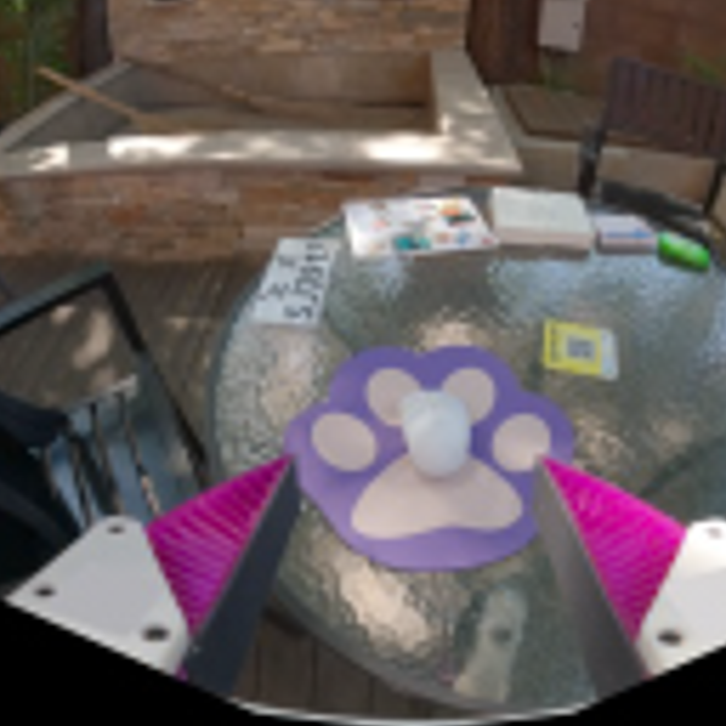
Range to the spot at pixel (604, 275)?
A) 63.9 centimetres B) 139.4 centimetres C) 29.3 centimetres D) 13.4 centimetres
A
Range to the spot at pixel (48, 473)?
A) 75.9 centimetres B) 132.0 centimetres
A
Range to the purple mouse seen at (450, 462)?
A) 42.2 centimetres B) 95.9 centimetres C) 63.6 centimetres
A
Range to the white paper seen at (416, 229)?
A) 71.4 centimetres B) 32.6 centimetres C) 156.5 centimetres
A
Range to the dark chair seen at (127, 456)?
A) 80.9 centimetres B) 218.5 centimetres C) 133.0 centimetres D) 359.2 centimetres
A
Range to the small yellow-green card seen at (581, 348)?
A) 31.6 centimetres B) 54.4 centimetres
B
